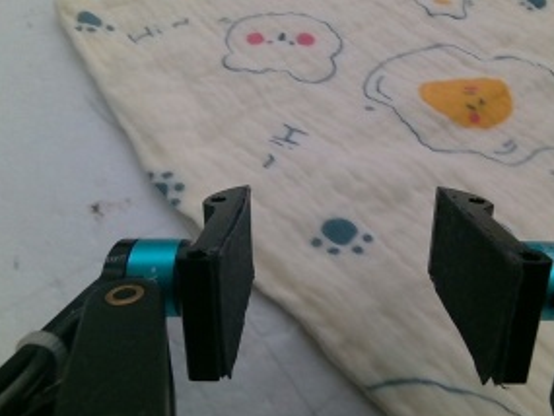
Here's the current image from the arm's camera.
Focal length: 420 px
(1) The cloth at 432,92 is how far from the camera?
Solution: 178 millimeters
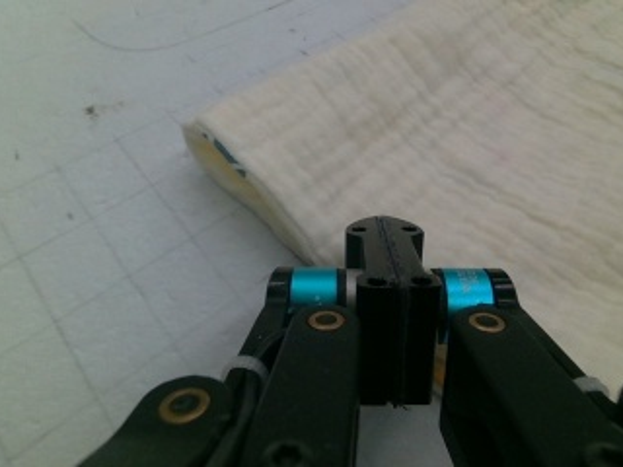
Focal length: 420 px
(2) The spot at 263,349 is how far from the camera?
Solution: 73 millimeters
